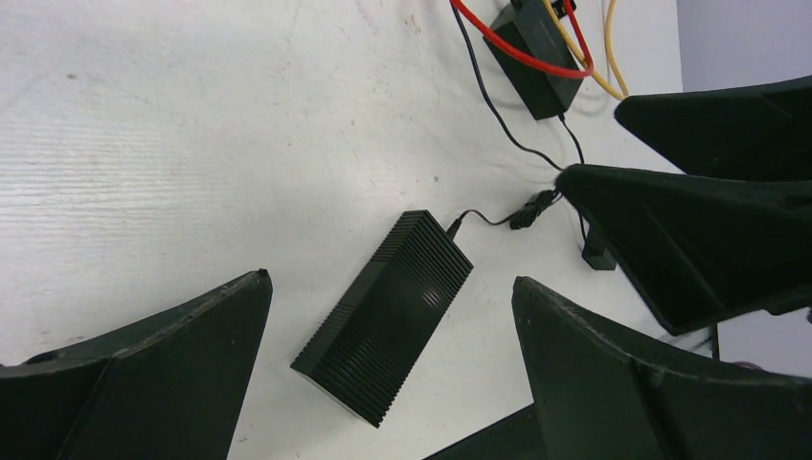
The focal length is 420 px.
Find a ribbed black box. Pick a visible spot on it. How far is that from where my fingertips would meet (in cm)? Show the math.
Where the fingertips would meet: at (389, 282), depth ≈ 14.9 cm
Ribbed black box: at (356, 358), depth ≈ 26.3 cm
Ahead = object depth - fingertip depth = 26.3 - 14.9 = 11.4 cm
Right of the fingertips ≈ -2.5 cm
Down from the fingertips ≈ 6.2 cm
Total distance = √(ahead² + right² + down²) = √(11.4² + (-2.5)² + 6.2²) = 13.2 cm
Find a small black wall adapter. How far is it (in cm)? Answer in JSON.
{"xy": [523, 24], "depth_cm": 36.5}
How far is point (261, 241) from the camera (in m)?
0.256
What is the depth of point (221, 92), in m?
0.245
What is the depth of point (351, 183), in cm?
29.6
